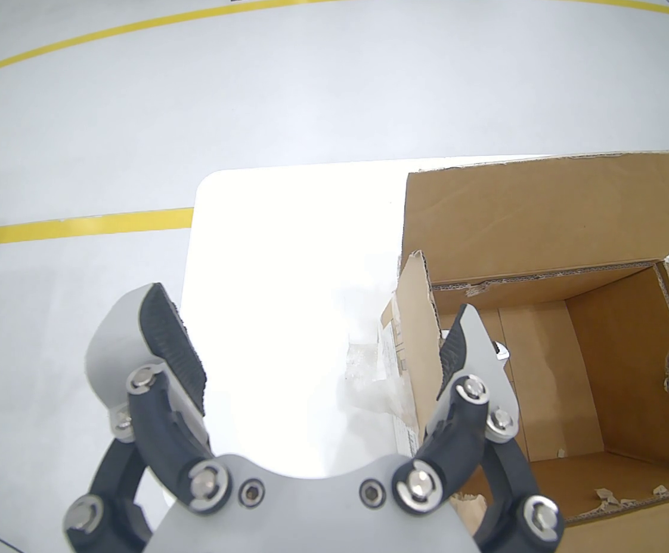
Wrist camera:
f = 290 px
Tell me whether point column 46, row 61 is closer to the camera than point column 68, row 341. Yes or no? no
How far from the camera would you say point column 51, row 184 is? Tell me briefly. Approximately 1.30 meters.
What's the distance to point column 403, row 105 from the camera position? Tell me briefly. Approximately 1.38 meters.
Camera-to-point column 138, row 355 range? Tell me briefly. Roughly 0.08 meters from the viewpoint.
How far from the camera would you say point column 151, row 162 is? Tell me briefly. Roughly 1.32 meters.
